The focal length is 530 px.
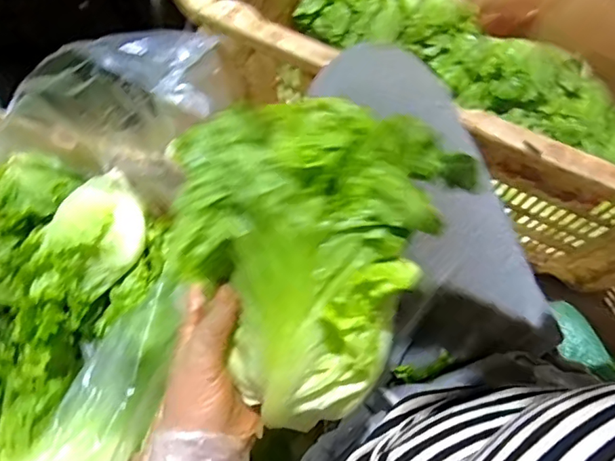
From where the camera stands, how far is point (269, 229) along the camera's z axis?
262 millimetres

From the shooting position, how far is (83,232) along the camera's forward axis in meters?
0.524

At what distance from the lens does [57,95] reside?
1.653 ft

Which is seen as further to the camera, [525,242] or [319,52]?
[525,242]

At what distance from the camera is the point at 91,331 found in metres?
0.552

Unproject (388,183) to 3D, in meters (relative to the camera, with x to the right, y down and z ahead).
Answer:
(0.041, -0.024, 0.270)

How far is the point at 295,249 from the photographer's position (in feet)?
0.866

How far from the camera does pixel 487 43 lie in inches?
33.83

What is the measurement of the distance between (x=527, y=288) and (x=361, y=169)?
0.767 ft

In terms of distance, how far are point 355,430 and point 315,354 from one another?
162mm

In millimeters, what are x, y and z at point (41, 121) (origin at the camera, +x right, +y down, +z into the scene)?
(-300, -123, 581)

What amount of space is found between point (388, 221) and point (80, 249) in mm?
354

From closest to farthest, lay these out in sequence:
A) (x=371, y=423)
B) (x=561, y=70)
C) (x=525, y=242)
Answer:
(x=371, y=423) < (x=525, y=242) < (x=561, y=70)

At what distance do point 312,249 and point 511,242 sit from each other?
0.249m

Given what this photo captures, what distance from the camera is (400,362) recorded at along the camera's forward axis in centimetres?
44.9

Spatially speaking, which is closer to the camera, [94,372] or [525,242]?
[94,372]

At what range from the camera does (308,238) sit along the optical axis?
0.863 feet

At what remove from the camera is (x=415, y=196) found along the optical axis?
273 millimetres

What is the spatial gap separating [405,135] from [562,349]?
0.377 meters

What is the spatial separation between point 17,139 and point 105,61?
0.864ft

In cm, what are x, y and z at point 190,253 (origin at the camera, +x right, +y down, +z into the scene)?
(-6.0, 1.2, 27.1)

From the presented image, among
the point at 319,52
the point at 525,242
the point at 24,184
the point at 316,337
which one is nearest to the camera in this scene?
the point at 316,337

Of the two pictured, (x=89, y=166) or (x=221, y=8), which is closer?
(x=221, y=8)
